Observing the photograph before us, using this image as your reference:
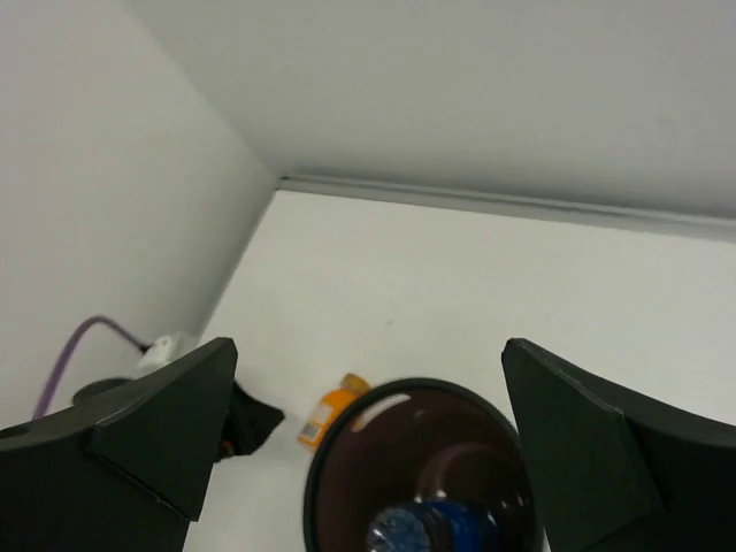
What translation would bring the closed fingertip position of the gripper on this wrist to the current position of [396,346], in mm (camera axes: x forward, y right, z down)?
(531, 32, 76)

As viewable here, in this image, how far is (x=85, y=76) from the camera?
2.272 ft

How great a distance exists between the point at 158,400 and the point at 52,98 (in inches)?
30.41

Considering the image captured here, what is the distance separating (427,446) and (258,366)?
0.402m

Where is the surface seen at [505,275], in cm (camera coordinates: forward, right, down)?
(66.4, 18.9, -0.9)

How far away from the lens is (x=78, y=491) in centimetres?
7.0

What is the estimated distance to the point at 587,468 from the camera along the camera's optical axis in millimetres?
92

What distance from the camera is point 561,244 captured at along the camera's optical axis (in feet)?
2.143

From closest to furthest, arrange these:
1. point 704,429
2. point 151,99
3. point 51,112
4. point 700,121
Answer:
point 704,429 → point 700,121 → point 51,112 → point 151,99

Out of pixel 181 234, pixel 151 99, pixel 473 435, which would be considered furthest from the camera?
pixel 181 234

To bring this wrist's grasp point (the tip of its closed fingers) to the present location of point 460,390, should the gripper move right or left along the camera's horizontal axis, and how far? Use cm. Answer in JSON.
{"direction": "right", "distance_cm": 7.1}

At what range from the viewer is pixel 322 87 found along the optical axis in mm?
707

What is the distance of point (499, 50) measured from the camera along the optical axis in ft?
1.730

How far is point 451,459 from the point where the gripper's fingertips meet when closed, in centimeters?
33.1

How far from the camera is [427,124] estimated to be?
68.9 cm

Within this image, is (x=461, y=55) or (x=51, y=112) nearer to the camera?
(x=461, y=55)

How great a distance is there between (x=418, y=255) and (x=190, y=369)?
636 mm

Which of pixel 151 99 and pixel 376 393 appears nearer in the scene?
pixel 376 393

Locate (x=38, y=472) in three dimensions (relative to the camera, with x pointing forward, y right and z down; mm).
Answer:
(61, -46, 26)

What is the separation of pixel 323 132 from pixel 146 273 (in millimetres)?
421

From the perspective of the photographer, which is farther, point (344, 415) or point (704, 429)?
point (344, 415)

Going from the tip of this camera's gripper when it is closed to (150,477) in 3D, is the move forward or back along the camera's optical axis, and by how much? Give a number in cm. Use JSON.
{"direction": "back", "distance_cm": 5.8}

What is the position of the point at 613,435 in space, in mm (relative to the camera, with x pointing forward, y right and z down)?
(82, 43, 28)

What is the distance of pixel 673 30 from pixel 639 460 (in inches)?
20.32

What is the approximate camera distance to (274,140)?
2.972ft

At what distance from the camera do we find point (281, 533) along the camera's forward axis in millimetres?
621

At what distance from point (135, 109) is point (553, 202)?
2.331ft
